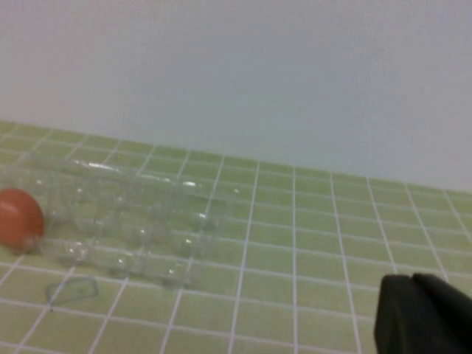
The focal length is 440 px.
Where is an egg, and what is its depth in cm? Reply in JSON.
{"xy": [22, 217], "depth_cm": 37.1}
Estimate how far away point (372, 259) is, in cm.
42.2
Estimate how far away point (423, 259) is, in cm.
43.0
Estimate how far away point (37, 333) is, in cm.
31.4
